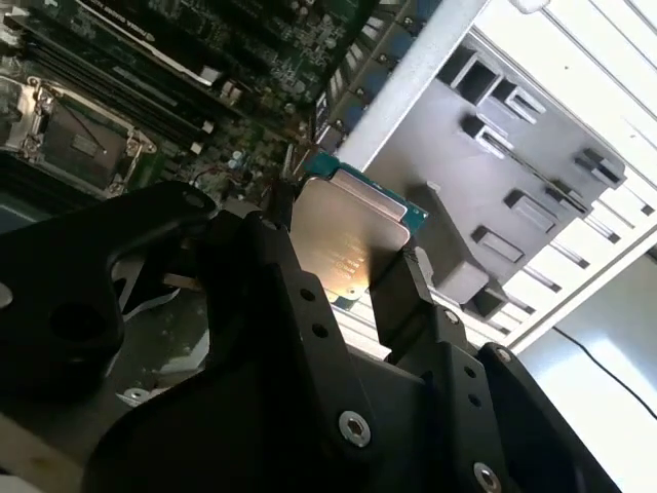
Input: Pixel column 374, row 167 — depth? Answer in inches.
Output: About 14.8 inches.
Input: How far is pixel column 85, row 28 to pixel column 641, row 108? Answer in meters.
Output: About 0.468 meters.
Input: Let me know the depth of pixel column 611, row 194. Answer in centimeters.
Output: About 40.5 centimeters.
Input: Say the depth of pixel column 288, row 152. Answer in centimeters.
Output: About 30.4 centimeters.
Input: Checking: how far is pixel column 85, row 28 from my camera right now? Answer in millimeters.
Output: About 296 millimeters.
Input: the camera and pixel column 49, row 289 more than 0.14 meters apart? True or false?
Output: False.
